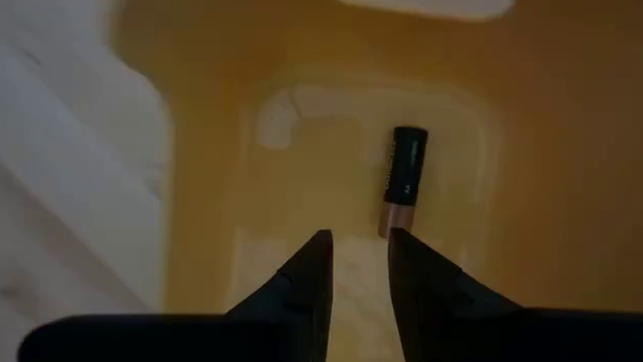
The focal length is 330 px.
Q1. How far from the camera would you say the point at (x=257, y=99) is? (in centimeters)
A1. 14.9 centimeters, roughly.

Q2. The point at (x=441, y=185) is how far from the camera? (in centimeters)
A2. It's about 15.2 centimeters away.

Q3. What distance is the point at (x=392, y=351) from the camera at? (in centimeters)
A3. Its depth is about 15.9 centimeters.

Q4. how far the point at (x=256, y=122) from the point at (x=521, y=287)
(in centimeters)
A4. Looks like 14.6 centimeters.

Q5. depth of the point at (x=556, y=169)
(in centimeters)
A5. 15.0 centimeters.

